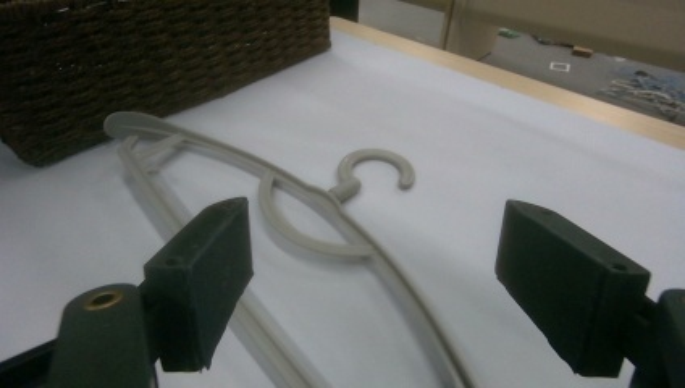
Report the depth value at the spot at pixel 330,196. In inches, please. 10.6 inches
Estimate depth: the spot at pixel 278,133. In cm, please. 34.8 centimetres
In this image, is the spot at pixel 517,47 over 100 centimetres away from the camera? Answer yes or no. Yes
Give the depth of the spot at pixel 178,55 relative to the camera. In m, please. 0.349 metres
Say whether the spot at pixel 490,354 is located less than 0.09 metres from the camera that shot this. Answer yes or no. No
